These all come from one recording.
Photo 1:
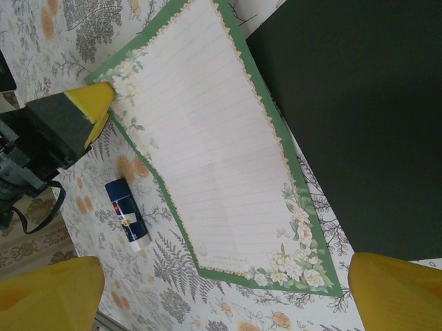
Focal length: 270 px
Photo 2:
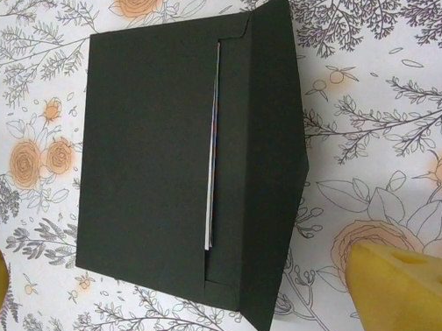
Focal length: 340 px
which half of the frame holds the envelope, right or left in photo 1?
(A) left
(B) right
B
